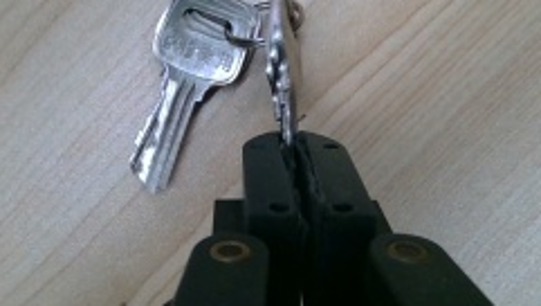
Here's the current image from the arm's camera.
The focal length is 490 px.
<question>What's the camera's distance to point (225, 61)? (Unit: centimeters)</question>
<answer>13.0 centimeters</answer>
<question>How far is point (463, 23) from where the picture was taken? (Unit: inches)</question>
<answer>5.1 inches</answer>
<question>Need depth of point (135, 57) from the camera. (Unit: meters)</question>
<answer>0.130 meters</answer>
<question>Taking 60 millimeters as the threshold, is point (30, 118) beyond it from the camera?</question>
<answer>yes</answer>
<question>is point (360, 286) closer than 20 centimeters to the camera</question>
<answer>yes</answer>
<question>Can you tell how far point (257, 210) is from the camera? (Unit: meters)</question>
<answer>0.080 meters</answer>
